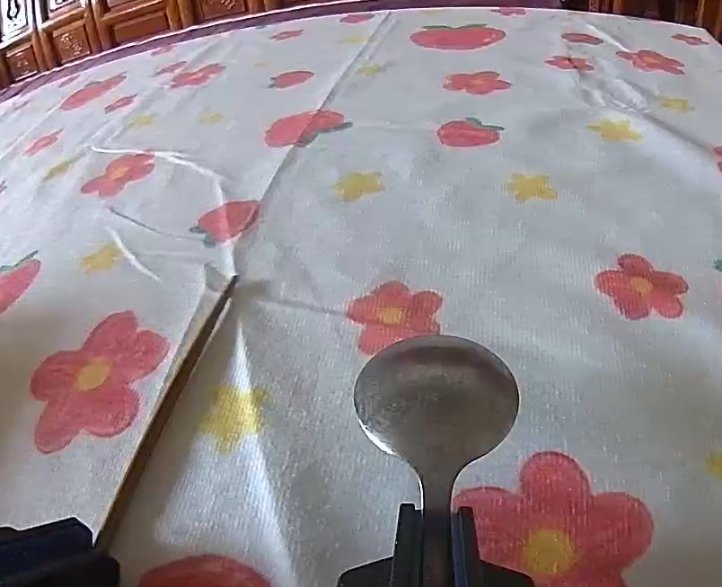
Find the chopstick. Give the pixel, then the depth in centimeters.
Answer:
[178, 384], 19.2 centimeters

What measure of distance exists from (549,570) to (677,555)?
0.04 meters

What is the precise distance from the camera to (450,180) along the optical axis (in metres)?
0.26

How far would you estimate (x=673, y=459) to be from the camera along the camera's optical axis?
0.452 feet

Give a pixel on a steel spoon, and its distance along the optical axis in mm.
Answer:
(435, 394), 139 mm

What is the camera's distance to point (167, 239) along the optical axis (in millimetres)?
265

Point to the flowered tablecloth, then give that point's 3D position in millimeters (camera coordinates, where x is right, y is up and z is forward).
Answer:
(618,186), at (120, 55, 241)

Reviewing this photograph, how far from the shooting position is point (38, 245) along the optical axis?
0.974 ft

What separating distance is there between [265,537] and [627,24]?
1.729 ft

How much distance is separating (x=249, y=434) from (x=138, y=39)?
139.7cm

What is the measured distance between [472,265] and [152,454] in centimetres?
13.6

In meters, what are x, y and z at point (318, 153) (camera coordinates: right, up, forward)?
(-0.025, 0.078, 0.301)

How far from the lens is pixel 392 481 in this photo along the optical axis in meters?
0.15

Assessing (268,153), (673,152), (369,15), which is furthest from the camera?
(369,15)

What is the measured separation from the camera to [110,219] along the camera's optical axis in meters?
0.29

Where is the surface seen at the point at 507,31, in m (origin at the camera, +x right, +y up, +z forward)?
(0.119, 0.235, 0.436)

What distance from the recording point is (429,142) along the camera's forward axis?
0.29 meters

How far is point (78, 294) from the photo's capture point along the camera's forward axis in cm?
24.9

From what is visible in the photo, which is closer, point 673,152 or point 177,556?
point 177,556

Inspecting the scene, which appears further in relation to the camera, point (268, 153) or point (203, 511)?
point (268, 153)
